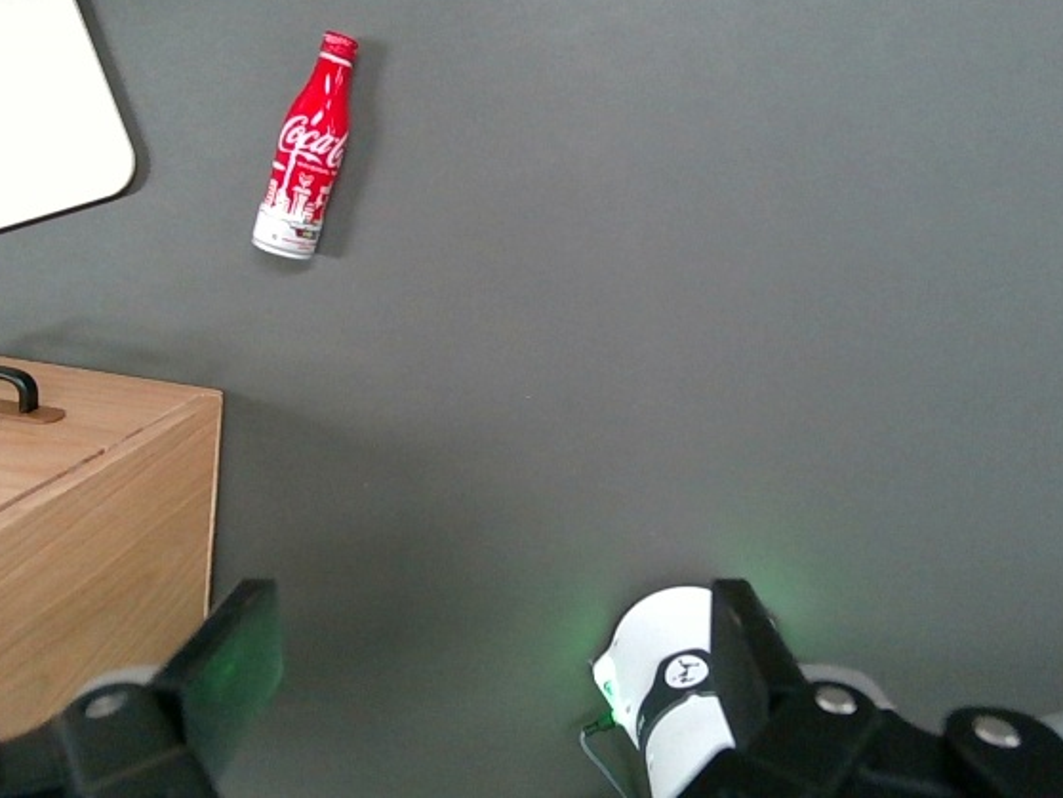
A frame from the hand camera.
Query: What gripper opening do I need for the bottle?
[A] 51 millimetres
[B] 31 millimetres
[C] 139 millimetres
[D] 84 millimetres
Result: A
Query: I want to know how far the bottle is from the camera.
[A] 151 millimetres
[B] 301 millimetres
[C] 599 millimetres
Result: C
